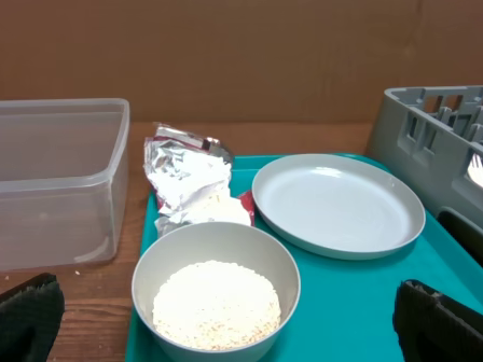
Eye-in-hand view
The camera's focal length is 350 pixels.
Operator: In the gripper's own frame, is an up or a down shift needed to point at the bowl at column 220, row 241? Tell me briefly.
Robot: You'd move down.
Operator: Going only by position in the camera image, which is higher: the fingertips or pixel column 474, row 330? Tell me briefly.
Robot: In the camera image, the fingertips appear higher than pixel column 474, row 330.
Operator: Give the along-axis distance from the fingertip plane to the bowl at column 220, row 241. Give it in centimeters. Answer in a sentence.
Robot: Counting only the direction the gripper points, the bowl at column 220, row 241 is ahead of the jaw tips by 17.4 cm.
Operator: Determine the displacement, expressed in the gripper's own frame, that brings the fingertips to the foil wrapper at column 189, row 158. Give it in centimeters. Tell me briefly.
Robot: Shift 4.6 cm left, 8.9 cm down and 28.4 cm forward.
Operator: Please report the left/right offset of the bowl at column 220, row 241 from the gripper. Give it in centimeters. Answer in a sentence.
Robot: Laterally, the bowl at column 220, row 241 lies away from the gripper tips by 0.8 cm left.
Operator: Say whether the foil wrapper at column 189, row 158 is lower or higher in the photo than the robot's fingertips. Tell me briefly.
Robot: In the photo, the foil wrapper at column 189, row 158 appears higher than the robot's fingertips.
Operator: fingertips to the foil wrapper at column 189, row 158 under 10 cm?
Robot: No
